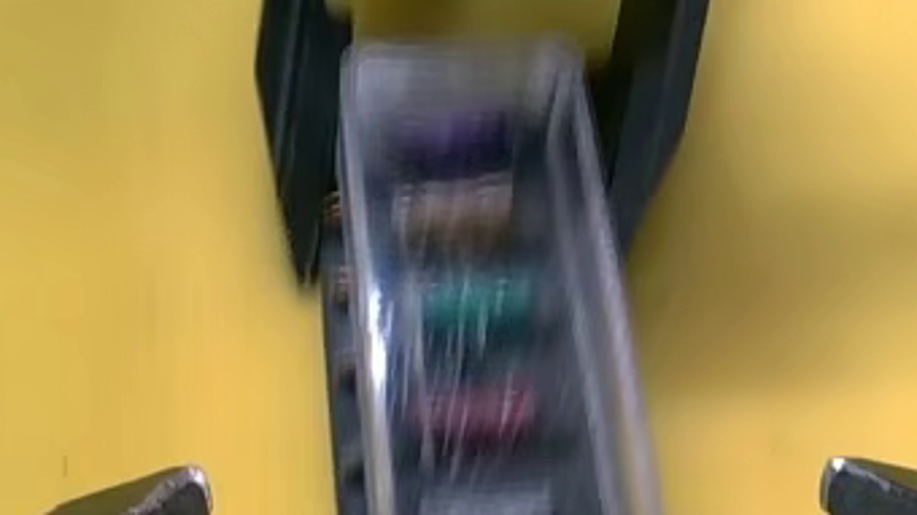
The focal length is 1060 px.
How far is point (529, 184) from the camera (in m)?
0.179
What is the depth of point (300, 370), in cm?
19.3
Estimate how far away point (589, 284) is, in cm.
17.0
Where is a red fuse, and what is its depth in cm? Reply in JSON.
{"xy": [484, 413], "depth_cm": 16.8}
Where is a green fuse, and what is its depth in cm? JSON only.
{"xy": [476, 303], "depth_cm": 17.3}
